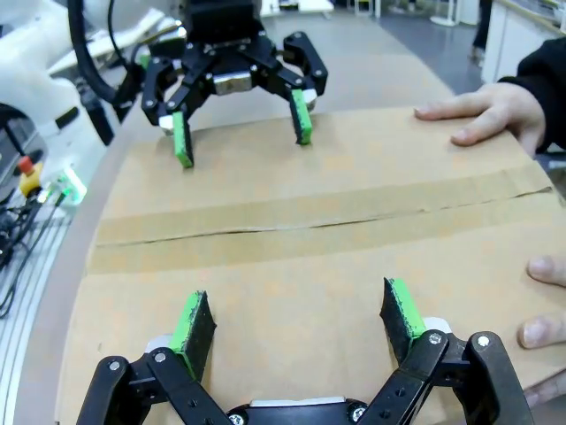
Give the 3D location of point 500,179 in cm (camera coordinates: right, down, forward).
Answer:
(15.7, -2.9, 19.9)

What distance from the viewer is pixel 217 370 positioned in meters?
0.13

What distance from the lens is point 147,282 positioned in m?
0.17

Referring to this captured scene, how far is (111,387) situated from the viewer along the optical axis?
7.4 cm

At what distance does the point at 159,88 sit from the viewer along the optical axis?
25.6 cm

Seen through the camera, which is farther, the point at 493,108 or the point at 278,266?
the point at 493,108

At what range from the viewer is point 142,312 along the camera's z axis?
6.05 inches

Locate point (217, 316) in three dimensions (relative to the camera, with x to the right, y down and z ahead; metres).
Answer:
(-0.034, 0.048, 0.150)

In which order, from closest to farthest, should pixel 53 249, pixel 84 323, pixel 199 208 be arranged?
pixel 84 323 → pixel 199 208 → pixel 53 249

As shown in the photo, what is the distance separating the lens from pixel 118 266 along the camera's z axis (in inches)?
6.97

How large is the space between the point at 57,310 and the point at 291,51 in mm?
344

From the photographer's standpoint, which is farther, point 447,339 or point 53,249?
point 53,249

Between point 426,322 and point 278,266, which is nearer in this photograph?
point 426,322

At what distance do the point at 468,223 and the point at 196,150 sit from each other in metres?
0.21

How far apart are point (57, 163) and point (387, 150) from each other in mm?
584

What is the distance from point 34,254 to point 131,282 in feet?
1.59

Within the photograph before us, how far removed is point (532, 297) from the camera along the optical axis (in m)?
0.14

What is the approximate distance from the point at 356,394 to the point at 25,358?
30.4cm

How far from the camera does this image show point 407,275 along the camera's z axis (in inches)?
6.15

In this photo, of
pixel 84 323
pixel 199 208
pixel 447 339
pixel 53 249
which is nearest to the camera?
pixel 447 339

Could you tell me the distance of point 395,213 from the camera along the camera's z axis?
7.38 inches

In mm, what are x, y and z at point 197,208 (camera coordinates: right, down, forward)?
(-59, -7, 208)

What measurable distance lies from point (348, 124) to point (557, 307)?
210 millimetres
